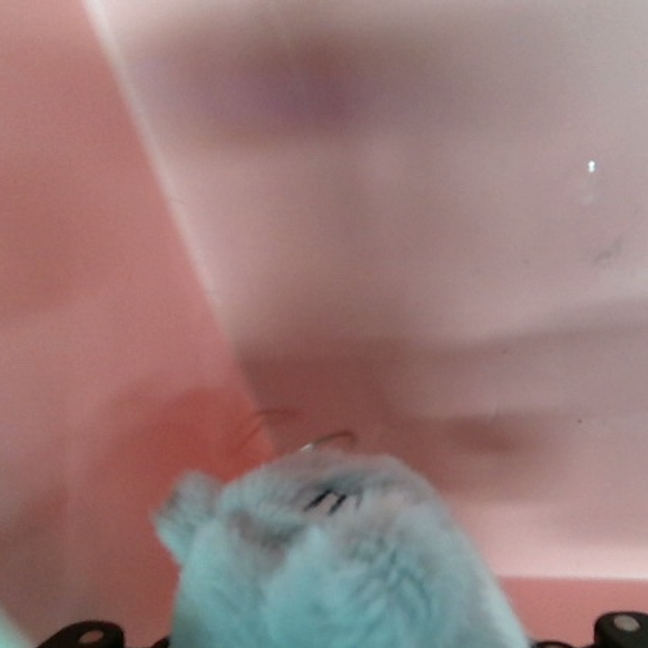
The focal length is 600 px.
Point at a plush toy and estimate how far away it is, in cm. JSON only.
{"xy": [340, 616], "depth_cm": 9.3}
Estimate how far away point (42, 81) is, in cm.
12.8
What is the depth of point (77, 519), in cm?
13.5
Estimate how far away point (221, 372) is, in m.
0.186
